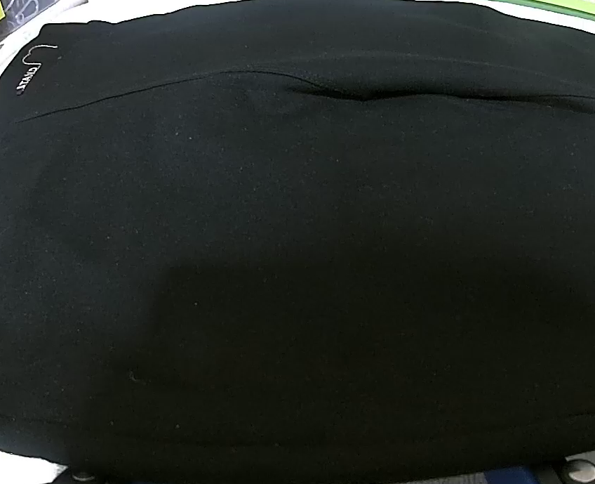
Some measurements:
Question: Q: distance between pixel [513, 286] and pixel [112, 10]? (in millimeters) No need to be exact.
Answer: 484 mm.

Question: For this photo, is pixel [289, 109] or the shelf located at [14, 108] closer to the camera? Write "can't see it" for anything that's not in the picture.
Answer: can't see it

